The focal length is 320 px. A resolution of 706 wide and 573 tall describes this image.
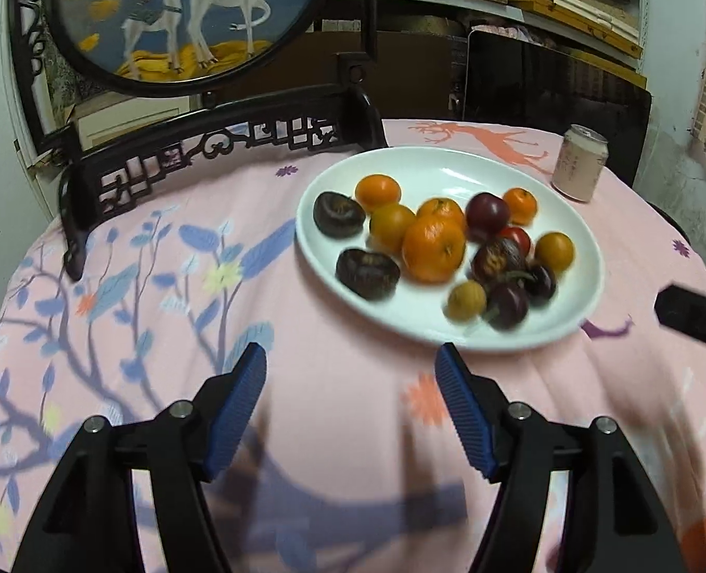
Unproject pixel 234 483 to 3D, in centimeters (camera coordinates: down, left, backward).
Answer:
(10.1, 5.9, -13.2)

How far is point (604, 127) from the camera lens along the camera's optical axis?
0.892 m

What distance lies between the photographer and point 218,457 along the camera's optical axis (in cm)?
6.9

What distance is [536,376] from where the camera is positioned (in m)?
0.176

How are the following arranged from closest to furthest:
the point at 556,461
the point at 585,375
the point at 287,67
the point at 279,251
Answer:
the point at 556,461 → the point at 585,375 → the point at 279,251 → the point at 287,67

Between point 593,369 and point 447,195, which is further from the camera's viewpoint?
point 447,195

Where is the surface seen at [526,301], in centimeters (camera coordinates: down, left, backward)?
(1.1, -11.2, -18.5)

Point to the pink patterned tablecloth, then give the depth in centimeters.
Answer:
(359, 391), 17.3 centimeters

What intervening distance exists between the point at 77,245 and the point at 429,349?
0.339m

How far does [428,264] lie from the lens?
202 millimetres

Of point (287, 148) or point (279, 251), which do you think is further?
point (287, 148)

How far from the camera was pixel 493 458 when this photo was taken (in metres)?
0.065

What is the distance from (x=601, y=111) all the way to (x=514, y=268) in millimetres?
1290

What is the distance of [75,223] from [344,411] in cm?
31.6

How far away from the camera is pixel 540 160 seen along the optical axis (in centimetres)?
41.4

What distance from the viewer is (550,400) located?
0.538ft

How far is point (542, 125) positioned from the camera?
0.916 m

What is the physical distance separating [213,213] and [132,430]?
0.850 ft
